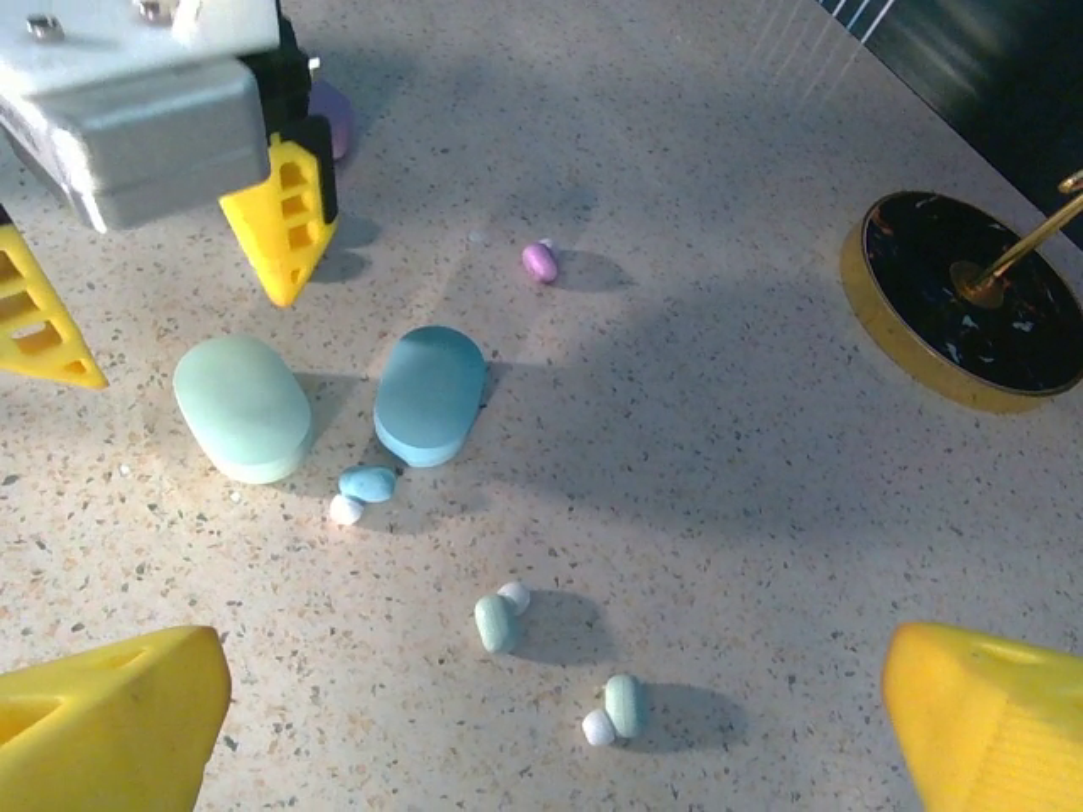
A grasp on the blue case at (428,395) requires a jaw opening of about forty-one millimetres.
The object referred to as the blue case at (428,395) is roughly sixty-one millimetres long.
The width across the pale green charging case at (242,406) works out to forty-two millimetres.
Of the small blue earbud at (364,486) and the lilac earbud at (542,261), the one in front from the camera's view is the small blue earbud.
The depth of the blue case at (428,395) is two hundred sixty-three millimetres.
